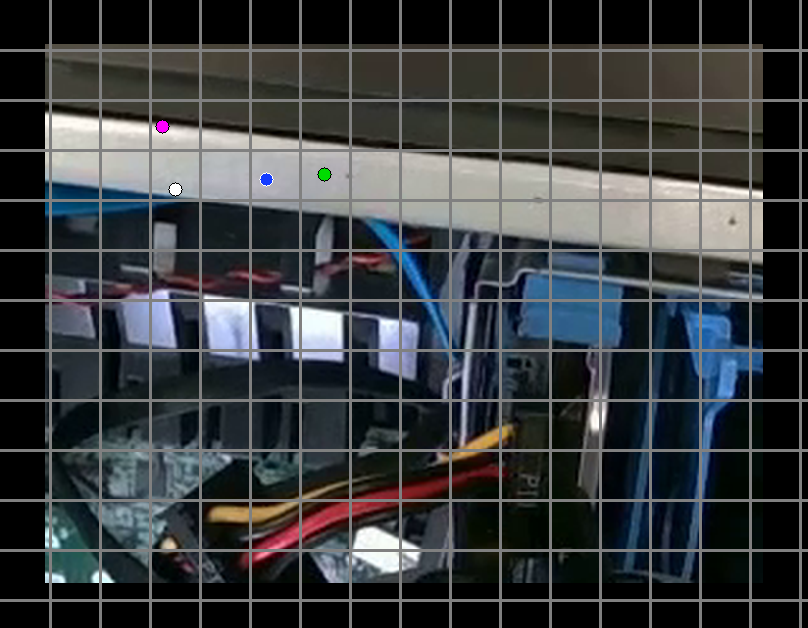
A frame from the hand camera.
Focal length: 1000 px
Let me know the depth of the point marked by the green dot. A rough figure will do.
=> About 148 mm
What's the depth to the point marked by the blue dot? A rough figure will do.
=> About 149 mm
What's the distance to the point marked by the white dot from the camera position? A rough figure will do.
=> About 152 mm
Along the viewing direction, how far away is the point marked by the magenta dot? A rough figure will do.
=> About 151 mm
